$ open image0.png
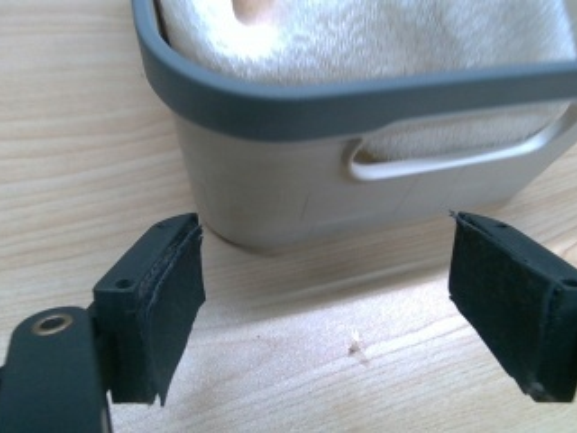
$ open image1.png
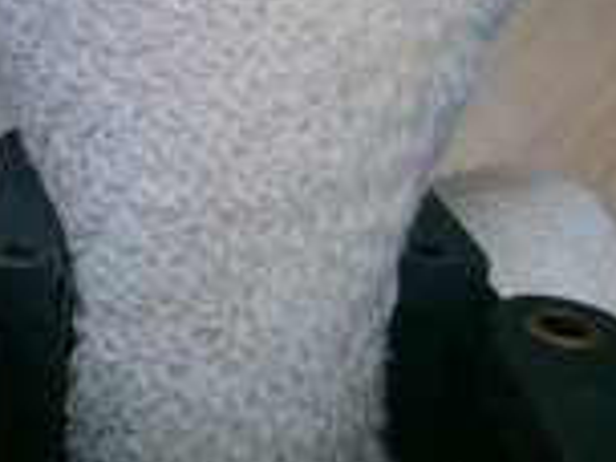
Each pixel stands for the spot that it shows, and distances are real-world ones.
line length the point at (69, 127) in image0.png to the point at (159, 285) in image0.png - 15.9 cm
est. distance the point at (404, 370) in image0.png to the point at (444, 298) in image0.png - 3.7 cm
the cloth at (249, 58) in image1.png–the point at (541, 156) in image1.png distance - 36.6 cm
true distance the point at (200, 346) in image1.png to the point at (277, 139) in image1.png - 1.9 cm
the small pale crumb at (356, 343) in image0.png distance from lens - 15.0 cm
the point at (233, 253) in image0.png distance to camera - 16.6 cm
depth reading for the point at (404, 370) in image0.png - 14.7 cm
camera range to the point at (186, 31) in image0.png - 12.1 cm
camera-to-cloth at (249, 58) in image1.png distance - 7.7 cm
